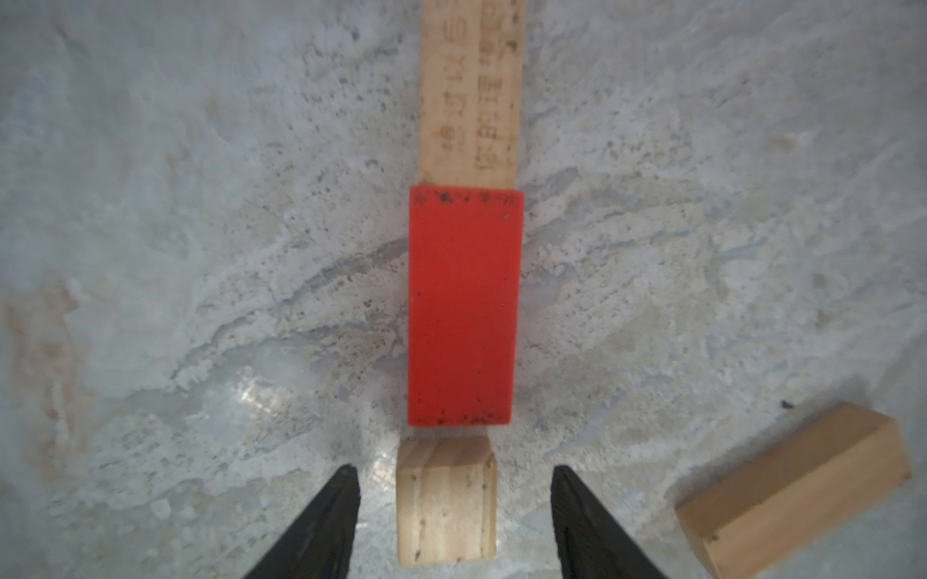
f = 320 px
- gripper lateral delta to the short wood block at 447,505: left: 0.1 inches
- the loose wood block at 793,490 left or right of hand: right
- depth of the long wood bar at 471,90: 3.0 inches
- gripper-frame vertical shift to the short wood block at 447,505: down: 0.2 inches
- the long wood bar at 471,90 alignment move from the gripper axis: right: 0.1 inches and up: 3.7 inches
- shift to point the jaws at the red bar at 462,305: right: 0.0 inches and up: 1.9 inches
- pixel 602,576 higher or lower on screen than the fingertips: lower
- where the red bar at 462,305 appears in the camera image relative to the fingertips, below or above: above
